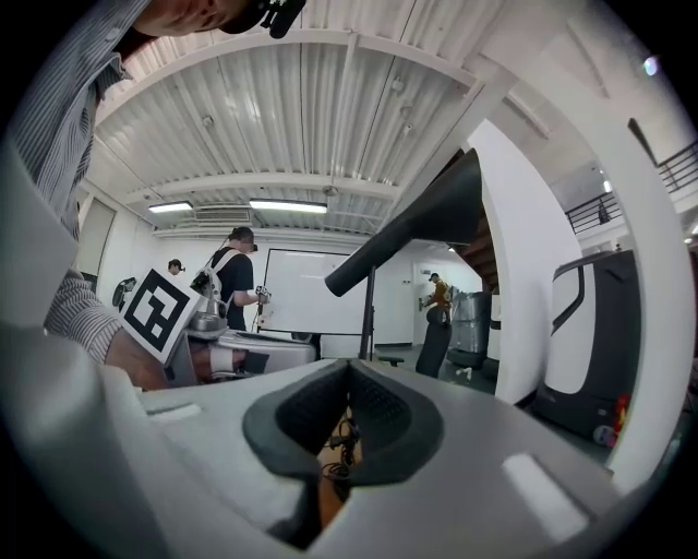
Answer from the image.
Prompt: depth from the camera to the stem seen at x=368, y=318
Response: 0.24 metres

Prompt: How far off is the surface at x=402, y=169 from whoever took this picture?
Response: 1.95 metres

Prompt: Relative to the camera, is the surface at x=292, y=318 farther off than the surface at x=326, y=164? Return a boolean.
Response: False

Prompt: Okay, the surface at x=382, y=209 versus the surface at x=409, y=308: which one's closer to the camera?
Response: The surface at x=382, y=209

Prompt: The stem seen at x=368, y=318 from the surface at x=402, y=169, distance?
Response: 2.40 metres

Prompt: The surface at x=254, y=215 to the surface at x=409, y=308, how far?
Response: 4.04 metres

